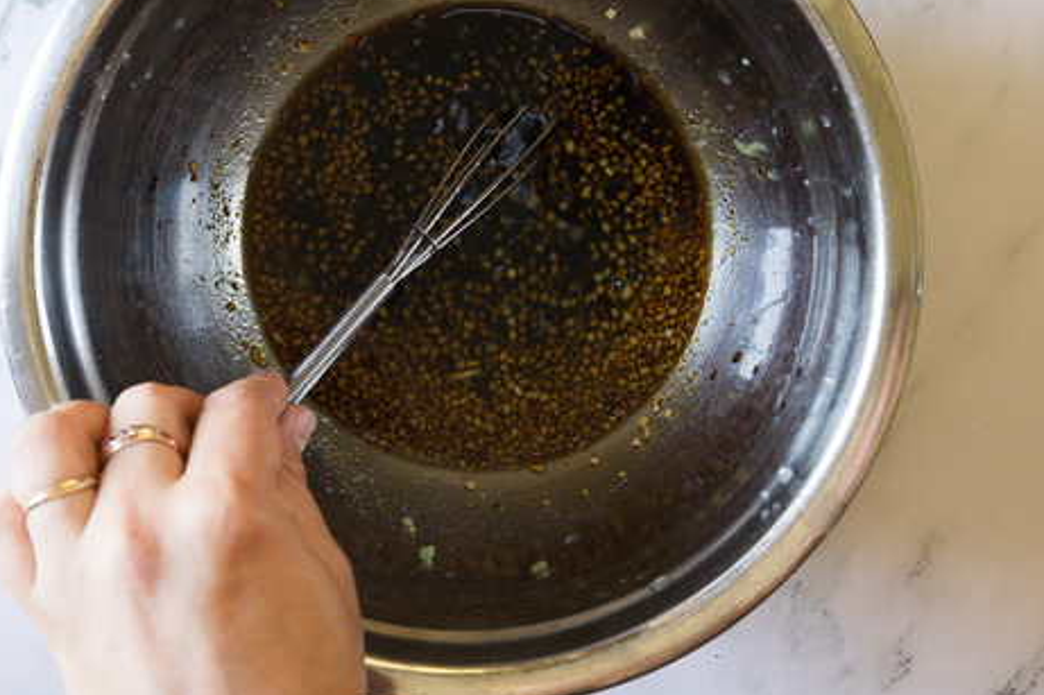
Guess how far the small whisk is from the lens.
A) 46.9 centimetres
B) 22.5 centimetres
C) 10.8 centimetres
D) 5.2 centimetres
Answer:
A)
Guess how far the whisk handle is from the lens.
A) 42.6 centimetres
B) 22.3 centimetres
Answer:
A)
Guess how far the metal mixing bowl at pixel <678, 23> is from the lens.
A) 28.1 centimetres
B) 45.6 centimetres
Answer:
B)
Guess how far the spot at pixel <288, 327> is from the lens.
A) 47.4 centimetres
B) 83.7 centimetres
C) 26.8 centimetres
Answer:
A)
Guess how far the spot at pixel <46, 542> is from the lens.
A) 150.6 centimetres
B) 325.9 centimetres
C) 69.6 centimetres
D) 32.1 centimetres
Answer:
D)
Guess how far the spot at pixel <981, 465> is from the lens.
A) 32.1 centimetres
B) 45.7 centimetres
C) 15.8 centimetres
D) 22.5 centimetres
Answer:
B)
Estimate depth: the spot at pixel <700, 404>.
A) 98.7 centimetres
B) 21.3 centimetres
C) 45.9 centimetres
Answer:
C)
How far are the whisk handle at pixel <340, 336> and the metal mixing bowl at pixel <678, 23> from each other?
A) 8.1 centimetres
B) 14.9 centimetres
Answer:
B)
